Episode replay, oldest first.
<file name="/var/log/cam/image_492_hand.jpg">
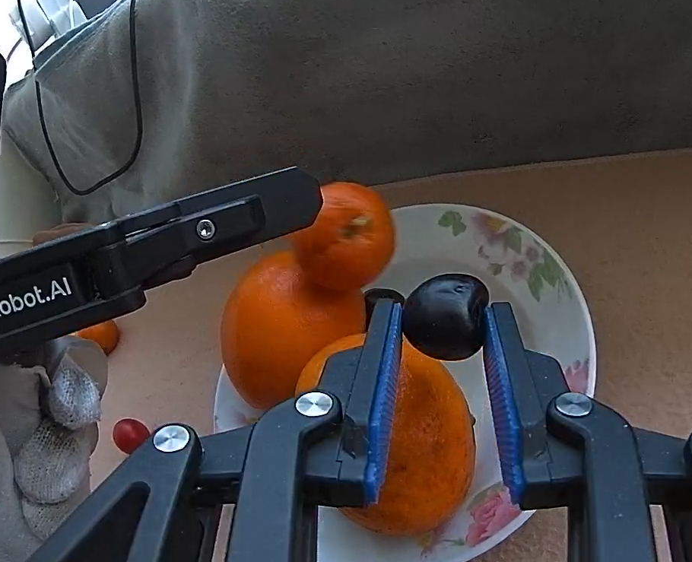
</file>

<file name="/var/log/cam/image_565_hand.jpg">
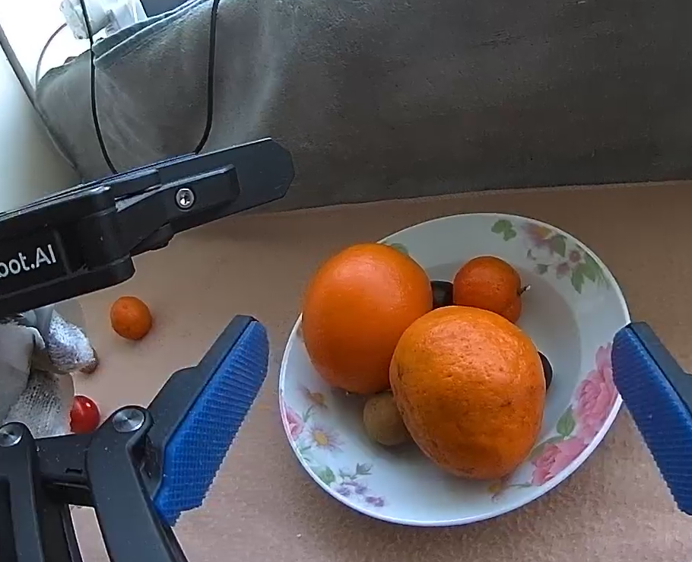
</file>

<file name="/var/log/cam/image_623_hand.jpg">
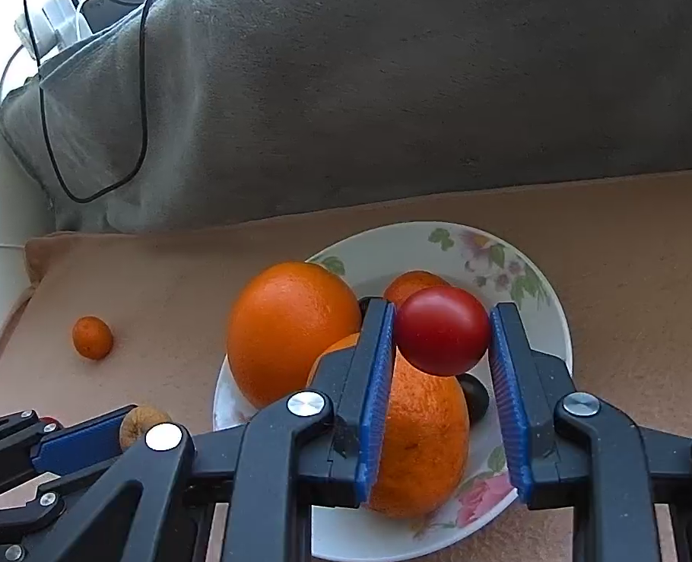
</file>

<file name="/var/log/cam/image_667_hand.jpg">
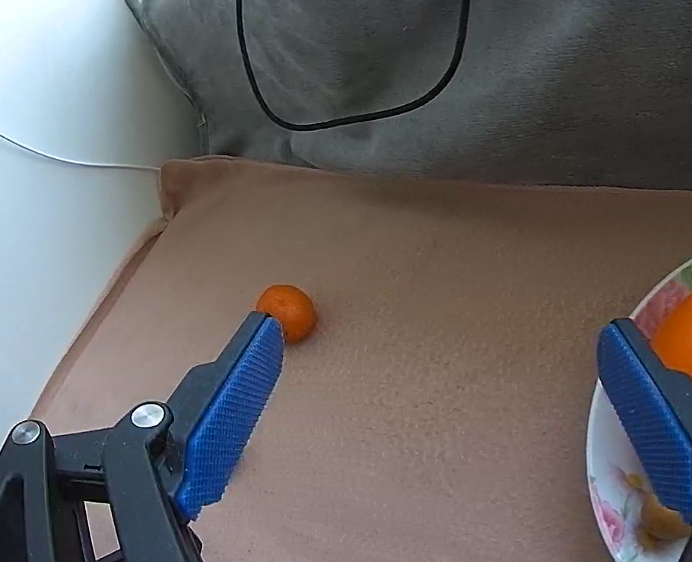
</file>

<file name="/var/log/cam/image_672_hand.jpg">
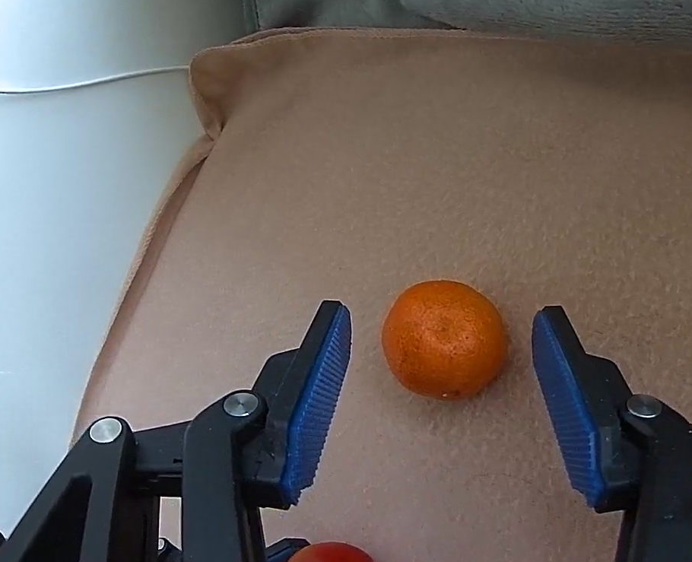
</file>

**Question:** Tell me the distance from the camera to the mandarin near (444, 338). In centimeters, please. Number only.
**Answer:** 12.2

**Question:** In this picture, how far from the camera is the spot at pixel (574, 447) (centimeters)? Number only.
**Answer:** 7.6

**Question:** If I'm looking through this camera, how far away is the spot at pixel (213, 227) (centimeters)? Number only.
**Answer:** 26.4

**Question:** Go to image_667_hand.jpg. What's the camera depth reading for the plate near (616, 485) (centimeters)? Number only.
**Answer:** 14.2

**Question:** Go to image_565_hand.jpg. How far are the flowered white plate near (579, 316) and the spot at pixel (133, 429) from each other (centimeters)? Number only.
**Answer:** 19.9

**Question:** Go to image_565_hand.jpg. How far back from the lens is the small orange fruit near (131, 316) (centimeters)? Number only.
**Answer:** 36.2

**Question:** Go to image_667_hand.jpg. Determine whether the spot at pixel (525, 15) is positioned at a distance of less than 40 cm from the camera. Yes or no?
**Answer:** Yes

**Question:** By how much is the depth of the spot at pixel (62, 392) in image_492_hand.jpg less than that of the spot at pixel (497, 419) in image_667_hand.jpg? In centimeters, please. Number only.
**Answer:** 7.0

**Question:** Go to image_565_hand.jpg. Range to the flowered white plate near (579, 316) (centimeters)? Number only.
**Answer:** 20.7

